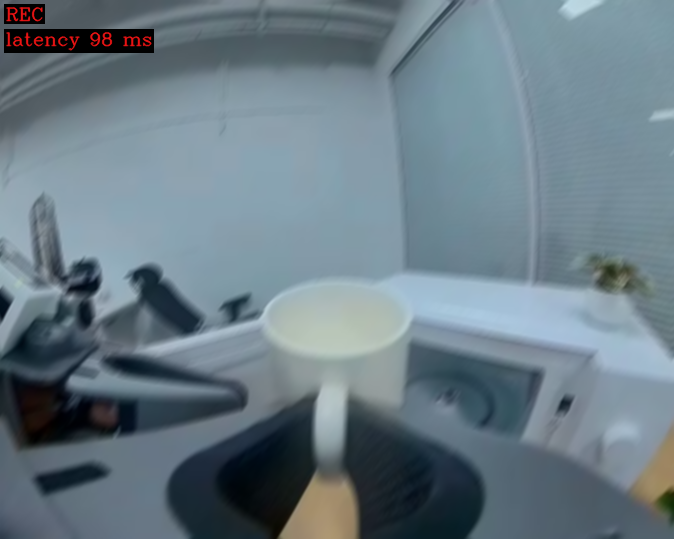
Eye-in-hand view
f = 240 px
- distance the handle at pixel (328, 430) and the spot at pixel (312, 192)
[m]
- Close to 1.92 metres.
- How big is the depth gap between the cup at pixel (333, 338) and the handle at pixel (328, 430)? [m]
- Close to 0.06 metres.
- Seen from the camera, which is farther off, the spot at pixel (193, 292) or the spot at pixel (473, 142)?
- My answer is the spot at pixel (193, 292).
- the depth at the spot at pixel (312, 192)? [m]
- It's about 1.88 metres away.
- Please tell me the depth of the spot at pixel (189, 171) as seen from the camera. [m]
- Roughly 1.64 metres from the viewpoint.
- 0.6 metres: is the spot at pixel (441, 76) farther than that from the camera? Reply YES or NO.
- YES.
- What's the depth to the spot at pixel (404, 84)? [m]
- I'd estimate 1.55 metres.
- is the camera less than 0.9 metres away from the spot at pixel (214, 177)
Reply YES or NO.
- NO.
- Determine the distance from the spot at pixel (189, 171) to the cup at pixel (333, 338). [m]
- About 2.03 metres apart.
